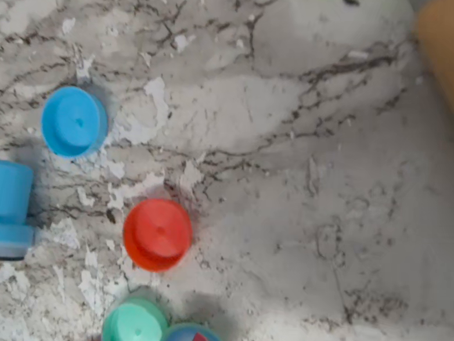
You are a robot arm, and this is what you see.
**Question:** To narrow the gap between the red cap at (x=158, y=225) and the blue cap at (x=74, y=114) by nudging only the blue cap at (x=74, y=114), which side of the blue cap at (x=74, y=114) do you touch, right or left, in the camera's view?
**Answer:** left

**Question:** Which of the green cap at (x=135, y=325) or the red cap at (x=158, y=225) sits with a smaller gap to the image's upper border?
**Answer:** the red cap

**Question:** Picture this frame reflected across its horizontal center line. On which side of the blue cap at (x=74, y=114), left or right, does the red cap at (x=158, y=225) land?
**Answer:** right

